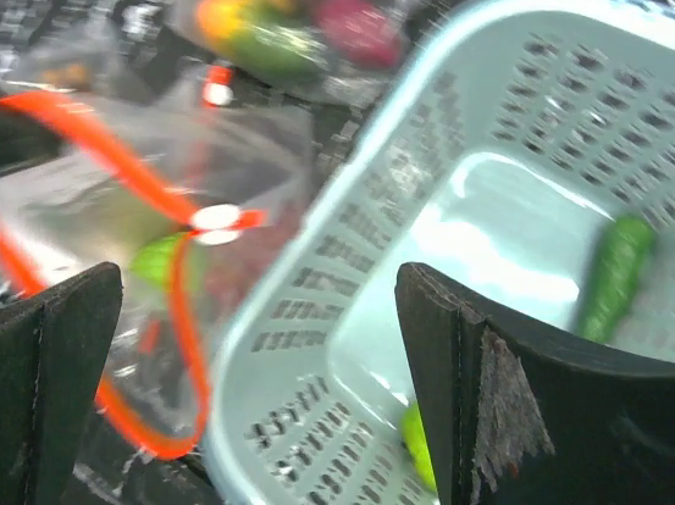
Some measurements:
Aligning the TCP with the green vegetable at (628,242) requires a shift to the right.
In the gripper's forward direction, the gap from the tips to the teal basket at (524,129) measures 16.7 cm.
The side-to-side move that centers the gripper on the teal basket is 17.3 cm to the right.
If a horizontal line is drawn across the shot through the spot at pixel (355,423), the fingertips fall above it.
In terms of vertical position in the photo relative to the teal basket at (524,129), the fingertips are further down.
